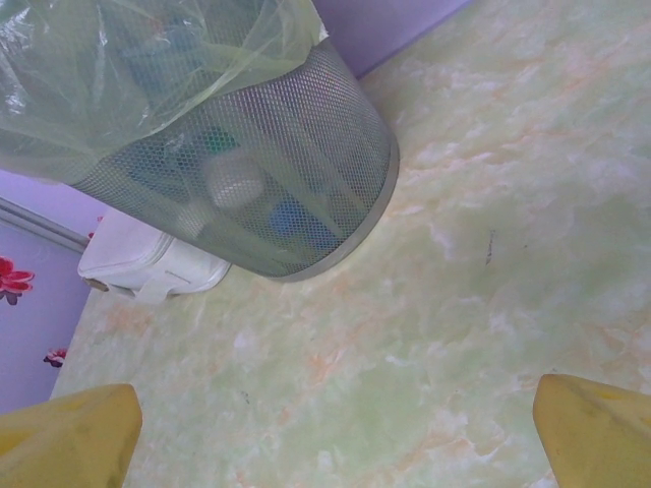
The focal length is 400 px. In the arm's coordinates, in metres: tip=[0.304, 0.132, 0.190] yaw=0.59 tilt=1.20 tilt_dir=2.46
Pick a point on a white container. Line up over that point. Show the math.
White container: pixel (143, 263)
Spot straight below the gripper: (548, 478)
Offset right in the image ≈ -0.319 m
Offset up in the image ≈ 0.224 m
Image right, in the arm's axes = (cos(yaw), sin(yaw)) = (cos(0.59), sin(0.59)) = (0.831, 0.556)
Image up, in the arm's axes = (-sin(yaw), cos(yaw)) = (-0.556, 0.831)
Move = offset right × image right + offset up × image up = -0.319 × (0.831, 0.556) + 0.224 × (-0.556, 0.831) = (-0.390, 0.009) m
Target = tip + move = (0.304, 0.132) + (-0.390, 0.009) = (-0.086, 0.141) m
Length of the move = √((-0.390)² + 0.009²) = 0.390 m
Already lined up (within 0.02 m)? 0.390 ≥ 0.02, so no
